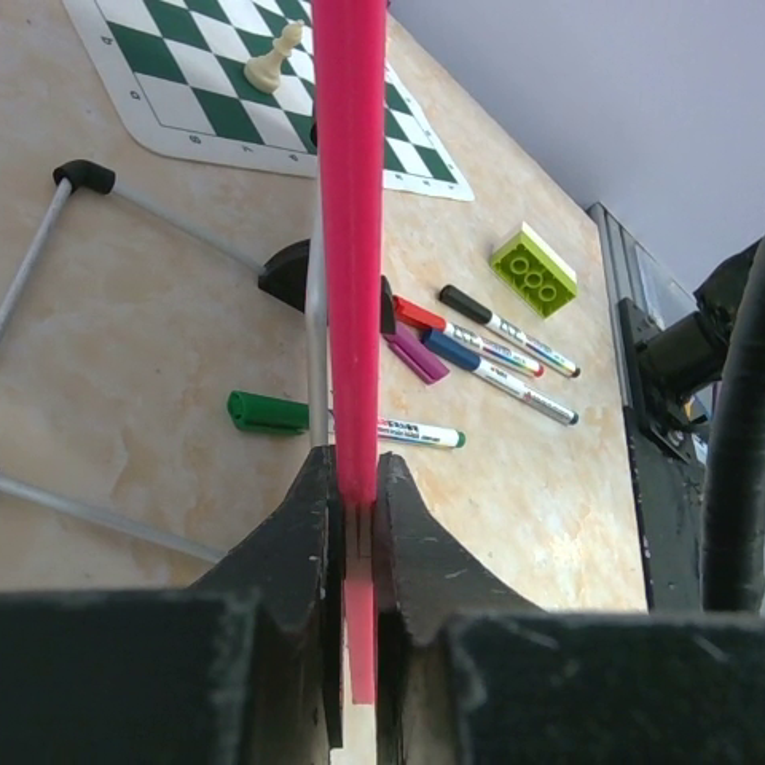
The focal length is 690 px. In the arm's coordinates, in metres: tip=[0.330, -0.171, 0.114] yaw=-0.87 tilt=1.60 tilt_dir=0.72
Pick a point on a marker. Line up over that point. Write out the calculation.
Marker: pixel (451, 295)
Where the gripper would land: (158, 629)
Gap right in the image: about 0.148 m
Gap up in the image: about 0.257 m
Image right, in the arm's axes = (cos(yaw), sin(yaw)) = (cos(-0.87), sin(-0.87)) = (0.645, -0.764)
Image up, in the arm's axes = (-sin(yaw), cos(yaw)) = (0.764, 0.645)
Move = gap right * image right + gap up * image up = 0.148 * (0.645, -0.764) + 0.257 * (0.764, 0.645) = (0.292, 0.053) m
New position = tip + move = (0.330, -0.171) + (0.292, 0.053) = (0.622, -0.118) m
Distance to move = sqrt(0.292^2 + 0.053^2) = 0.297 m
Lined up already (within 0.02 m)? 0.297 >= 0.02, so no
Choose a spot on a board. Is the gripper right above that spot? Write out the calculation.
Board: pixel (169, 47)
Where the gripper would land: (158, 629)
Gap right in the image: about -0.066 m
Gap up in the image: about 0.323 m
Image right, in the arm's axes = (cos(yaw), sin(yaw)) = (cos(-0.87), sin(-0.87)) = (0.645, -0.764)
Image up, in the arm's axes = (-sin(yaw), cos(yaw)) = (0.764, 0.645)
Move = gap right * image right + gap up * image up = -0.066 * (0.645, -0.764) + 0.323 * (0.764, 0.645) = (0.204, 0.259) m
New position = tip + move = (0.330, -0.171) + (0.204, 0.259) = (0.534, 0.088) m
Distance to move = sqrt(0.204^2 + 0.259^2) = 0.330 m
Lined up (within 0.02 m)? 0.330 >= 0.02, so no
